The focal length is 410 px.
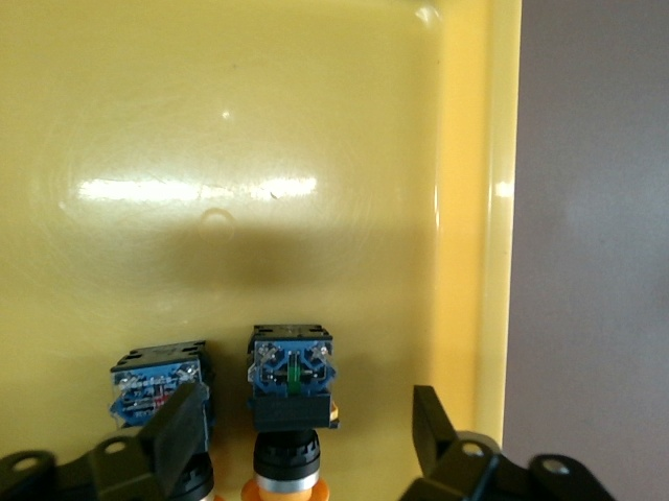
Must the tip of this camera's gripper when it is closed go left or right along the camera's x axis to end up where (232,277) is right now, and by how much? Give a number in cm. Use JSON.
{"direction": "left", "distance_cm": 3.7}

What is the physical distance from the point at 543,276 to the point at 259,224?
15.7cm

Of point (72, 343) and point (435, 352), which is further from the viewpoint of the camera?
point (435, 352)

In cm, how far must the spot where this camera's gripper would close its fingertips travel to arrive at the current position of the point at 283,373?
1.5

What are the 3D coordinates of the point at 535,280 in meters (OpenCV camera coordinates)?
(0.110, 0.016, 0.224)

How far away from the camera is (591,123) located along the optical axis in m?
0.225

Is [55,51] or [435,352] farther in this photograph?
[435,352]

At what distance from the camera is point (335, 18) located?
188 millimetres

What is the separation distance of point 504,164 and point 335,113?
3.22 inches

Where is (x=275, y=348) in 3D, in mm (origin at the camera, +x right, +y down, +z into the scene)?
(-25, 40, 167)

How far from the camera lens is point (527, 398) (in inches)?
8.98

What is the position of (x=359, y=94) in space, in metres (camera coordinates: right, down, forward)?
(0.011, -0.076, 0.193)

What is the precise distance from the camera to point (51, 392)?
173 millimetres

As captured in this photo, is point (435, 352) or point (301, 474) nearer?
point (301, 474)

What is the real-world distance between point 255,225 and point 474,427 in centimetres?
14.4

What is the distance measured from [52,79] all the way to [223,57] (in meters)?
0.069

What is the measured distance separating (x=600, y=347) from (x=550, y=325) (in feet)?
0.129

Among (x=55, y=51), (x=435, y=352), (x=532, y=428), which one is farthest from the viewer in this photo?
(x=532, y=428)

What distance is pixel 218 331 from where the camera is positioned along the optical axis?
7.35 inches

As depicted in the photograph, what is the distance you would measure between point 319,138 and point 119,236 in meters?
0.099

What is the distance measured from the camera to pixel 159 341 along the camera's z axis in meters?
0.181

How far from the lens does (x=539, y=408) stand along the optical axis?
0.231 meters

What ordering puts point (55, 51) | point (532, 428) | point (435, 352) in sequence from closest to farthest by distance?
point (55, 51)
point (435, 352)
point (532, 428)

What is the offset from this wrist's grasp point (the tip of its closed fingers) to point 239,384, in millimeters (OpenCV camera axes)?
(-35, 3, 27)

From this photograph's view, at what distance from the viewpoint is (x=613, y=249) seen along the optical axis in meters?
0.235

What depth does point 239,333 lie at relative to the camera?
0.189 meters

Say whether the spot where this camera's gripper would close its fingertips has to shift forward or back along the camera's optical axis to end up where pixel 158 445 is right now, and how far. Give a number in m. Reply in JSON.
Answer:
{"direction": "back", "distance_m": 0.049}
